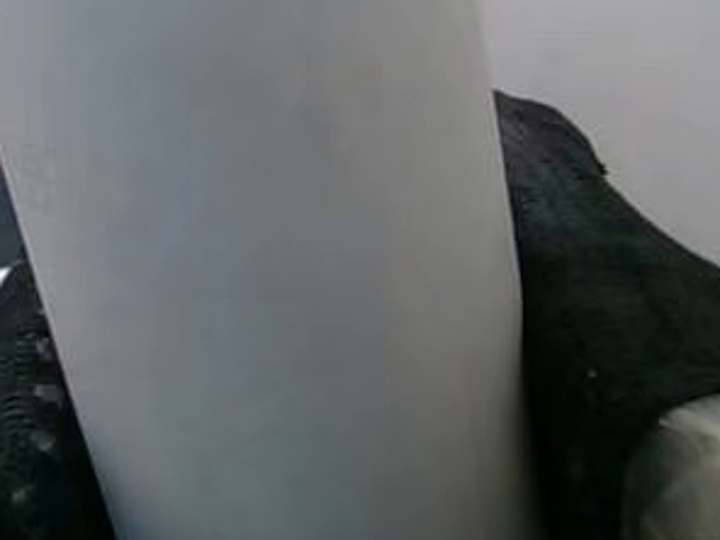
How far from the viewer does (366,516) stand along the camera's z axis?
6.3cm

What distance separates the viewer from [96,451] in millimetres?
64

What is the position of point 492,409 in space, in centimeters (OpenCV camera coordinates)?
(0.8, 0.9, 6.6)

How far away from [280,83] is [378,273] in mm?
12

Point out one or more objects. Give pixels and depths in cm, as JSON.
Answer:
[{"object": "leg", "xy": [212, 88], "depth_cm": 5.3}]

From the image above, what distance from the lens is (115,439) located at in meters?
0.062

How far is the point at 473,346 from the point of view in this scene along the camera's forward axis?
64 mm

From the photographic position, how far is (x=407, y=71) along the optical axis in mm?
57

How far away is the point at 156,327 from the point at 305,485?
13mm

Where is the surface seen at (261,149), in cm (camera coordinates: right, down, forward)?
(-0.6, -0.7, 5.4)

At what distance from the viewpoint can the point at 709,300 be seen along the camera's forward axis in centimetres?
6.5

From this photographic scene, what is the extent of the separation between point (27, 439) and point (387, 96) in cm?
3.0

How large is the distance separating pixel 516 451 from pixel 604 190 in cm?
2.0

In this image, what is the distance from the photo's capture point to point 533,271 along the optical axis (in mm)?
68

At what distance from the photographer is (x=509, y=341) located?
2.63 inches
